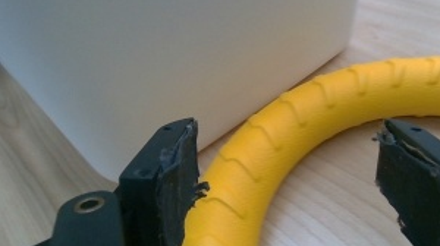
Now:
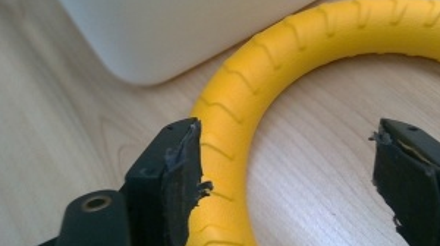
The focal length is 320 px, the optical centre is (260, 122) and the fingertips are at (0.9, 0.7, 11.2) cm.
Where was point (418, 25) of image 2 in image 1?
[422, 84]
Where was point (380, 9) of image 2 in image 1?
[379, 73]
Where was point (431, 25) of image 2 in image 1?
[436, 82]
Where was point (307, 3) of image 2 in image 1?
[301, 78]
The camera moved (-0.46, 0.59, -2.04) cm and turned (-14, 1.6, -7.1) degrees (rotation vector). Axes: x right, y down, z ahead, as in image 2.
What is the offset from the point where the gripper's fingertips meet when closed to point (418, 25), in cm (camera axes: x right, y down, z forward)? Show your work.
Same point in image 1: (422, 84)
Lens distortion: small, but the point shifts too little to triangulate reliably
Estimated depth ≈ 21.9 cm
Right of the camera = (x − centre x) × depth ÷ focal length = (418 − 260) × 21.9 ÷ 320 = 10.8 cm
Down from the camera = (y − centre y) × depth ÷ focal length = (25 − 122) × 21.9 ÷ 320 = -6.6 cm
From the fingertips = (right, down, depth) − fingertips = (10.8, -6.6, 21.9) − (0.9, 0.7, 11.2) = (9.9, -7.3, 10.7) cm
Between the fingers? no
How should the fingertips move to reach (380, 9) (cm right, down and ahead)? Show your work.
Same point in image 1: (379, 73)
Lens distortion: small
Without the rotation = (379, 73) rotated by (14, -1.6, 7.1) degrees = (387, 5)
Shift in x = 387 − 380 = 7 px, too small to triangulate
Estimated depth ≈ 21.9 cm
Right of the camera = (x − centre x) × depth ÷ focal length = (380 − 260) × 21.9 ÷ 320 = 8.2 cm
Down from the camera = (y − centre y) × depth ÷ focal length = (9 − 122) × 21.9 ÷ 320 = -7.7 cm
From the fingertips = (right, down, depth) − fingertips = (8.2, -7.7, 21.9) − (0.9, 0.7, 11.2) = (7.3, -8.4, 10.7) cm
Between the fingers? no
